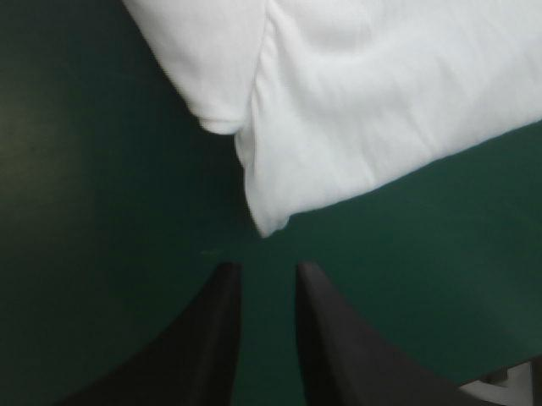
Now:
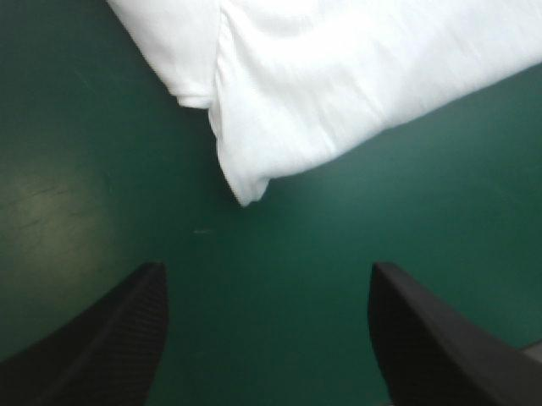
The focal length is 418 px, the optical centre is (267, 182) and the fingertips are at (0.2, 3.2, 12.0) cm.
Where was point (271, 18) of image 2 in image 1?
[326, 28]
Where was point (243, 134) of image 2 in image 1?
[278, 169]
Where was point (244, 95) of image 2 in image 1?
[283, 122]
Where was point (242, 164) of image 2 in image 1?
[273, 202]
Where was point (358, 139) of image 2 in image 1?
[401, 172]
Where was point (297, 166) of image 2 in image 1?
[331, 199]
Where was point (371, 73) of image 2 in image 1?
[429, 101]
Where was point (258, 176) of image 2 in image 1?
[289, 212]
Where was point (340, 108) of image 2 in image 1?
[386, 138]
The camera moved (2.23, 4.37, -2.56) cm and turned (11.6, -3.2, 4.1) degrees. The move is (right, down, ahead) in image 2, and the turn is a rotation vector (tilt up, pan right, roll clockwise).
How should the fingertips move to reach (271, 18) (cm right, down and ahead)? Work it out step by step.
Match in image 1: (326, 28)
Lens distortion: small
Without the rotation = (326, 28) rotated by (-11.6, 3.2, -4.1) degrees = (339, 113)
Disparity in y = 113 - 18 = 95 px
Pixels from centre = 113 - 182 = -69 px
Depth = (focal length · move down - pixels from centre · move ahead) / disparity = (418 · 4.37 - (-69) · (-2.56)) / 95 = (1826.66 - 176.64) / 95 = 1650.02 / 95 = 17.4 cm
Right of the camera = (x - centre x) · depth / focal length = (271 - 267) · 17.4 / 418 = 0.2 cm
Down from the camera = (y - centre y) · depth / focal length = (18 - 182) · 17.4 / 418 = -6.8 cm
Offset = (right, down, depth) - fingertips = (0.2, -6.8, 17.4) - (0.2, 3.2, 12.0) = (0.0, -10.0, 5.4) cm
Between the fingers? no
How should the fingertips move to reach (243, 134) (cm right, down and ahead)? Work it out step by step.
Match in image 1: (278, 169)
Lens distortion: small
Without the rotation = (278, 169) rotated by (-11.6, 3.2, -4.1) degrees = (304, 253)
Disparity in y = 253 - 134 = 119 px
Pixels from centre = 253 - 182 = 71 px
Depth = (focal length · move down - pixels from centre · move ahead) / disparity = (418 · 4.37 - 71 · (-2.56)) / 119 = (1826.66 - (-181.76)) / 119 = 2008.42 / 119 = 16.9 cm
Right of the camera = (x - centre x) · depth / focal length = (243 - 267) · 16.9 / 418 = -1.0 cm
Down from the camera = (y - centre y) · depth / focal length = (134 - 182) · 16.9 / 418 = -1.9 cm
Offset = (right, down, depth) - fingertips = (-1.0, -1.9, 16.9) - (0.2, 3.2, 12.0) = (-1.2, -5.1, 4.9) cm
Between the fingers? no
